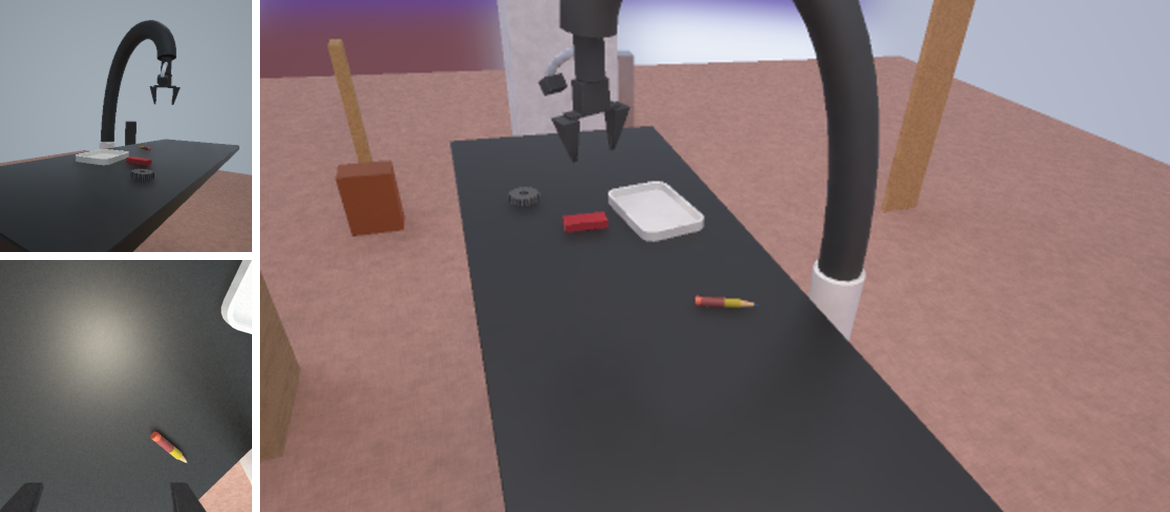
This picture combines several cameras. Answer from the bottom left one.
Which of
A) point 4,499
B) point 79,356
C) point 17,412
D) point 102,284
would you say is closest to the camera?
point 102,284

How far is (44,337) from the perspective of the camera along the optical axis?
0.289 meters

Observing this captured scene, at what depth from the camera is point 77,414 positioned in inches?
14.10

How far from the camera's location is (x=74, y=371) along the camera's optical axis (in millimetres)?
316

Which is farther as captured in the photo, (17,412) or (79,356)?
(17,412)

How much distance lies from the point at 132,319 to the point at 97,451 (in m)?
0.241

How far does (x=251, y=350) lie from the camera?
0.989 feet

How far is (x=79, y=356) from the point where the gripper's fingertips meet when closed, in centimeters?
21.9

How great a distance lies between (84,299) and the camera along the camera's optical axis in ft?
0.866

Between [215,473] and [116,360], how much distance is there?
31.5 centimetres

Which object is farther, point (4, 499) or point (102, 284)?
point (4, 499)

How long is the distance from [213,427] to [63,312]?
0.958 ft

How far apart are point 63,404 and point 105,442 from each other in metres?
0.103

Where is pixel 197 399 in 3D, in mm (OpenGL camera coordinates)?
(110, -20, -345)

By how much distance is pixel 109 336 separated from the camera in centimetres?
28.8

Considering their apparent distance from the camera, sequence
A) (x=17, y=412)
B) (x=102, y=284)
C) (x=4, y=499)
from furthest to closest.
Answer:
(x=4, y=499)
(x=17, y=412)
(x=102, y=284)

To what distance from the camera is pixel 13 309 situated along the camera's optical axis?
0.270 meters

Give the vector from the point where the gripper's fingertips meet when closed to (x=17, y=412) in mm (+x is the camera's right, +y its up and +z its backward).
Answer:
(-157, 7, -244)

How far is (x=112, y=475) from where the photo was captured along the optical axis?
1.456 ft

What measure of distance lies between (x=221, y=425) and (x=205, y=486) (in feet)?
0.559

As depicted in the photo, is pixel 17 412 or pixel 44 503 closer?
pixel 17 412

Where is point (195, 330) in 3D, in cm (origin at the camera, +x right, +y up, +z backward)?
(8.8, 7.0, -28.6)

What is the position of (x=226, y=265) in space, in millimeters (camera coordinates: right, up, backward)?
(110, 132, -246)

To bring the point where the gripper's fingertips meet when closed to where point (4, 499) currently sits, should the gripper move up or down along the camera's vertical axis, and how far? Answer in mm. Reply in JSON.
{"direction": "down", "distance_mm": 188}

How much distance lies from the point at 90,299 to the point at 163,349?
109 millimetres

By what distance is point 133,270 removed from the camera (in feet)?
0.814
